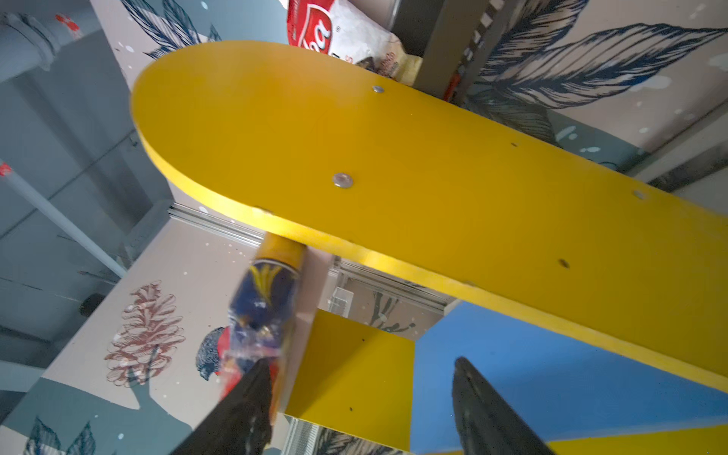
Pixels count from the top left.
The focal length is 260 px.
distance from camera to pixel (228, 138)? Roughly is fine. approx. 0.13 m
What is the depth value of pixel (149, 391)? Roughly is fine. approx. 0.61 m
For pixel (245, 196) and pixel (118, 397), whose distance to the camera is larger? pixel (118, 397)
